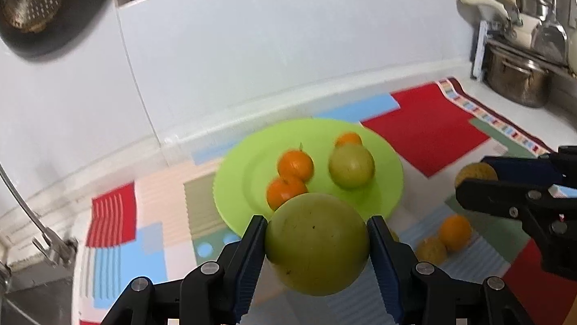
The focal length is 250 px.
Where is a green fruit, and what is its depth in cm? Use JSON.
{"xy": [316, 237], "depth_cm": 9.3}
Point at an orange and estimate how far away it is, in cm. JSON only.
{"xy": [456, 230], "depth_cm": 19.4}
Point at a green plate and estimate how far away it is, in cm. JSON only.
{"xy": [248, 168], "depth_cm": 30.5}
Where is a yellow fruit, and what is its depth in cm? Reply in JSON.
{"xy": [481, 170], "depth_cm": 12.5}
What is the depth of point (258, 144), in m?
0.335
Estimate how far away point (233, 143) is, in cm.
34.8
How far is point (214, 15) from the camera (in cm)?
25.6
